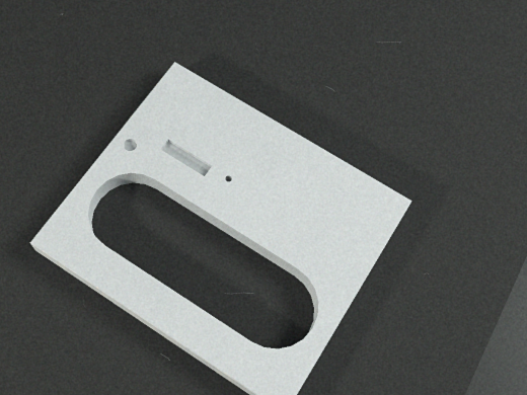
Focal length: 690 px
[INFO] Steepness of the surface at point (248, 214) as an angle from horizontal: 0°
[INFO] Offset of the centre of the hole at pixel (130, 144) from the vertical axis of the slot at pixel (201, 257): 3 in
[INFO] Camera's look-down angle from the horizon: 68°
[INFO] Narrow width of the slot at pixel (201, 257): 2 in
